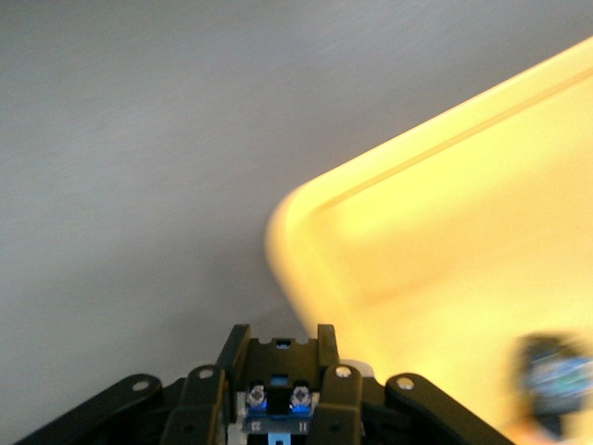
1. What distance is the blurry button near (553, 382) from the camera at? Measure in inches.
8.9 in
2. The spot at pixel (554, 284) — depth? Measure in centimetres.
24.0 cm
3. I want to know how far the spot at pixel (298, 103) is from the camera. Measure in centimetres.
21.2 cm
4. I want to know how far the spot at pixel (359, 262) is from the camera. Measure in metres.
0.234 m
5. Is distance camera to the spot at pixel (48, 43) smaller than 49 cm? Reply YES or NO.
YES
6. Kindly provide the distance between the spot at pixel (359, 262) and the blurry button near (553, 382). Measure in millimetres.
144 mm
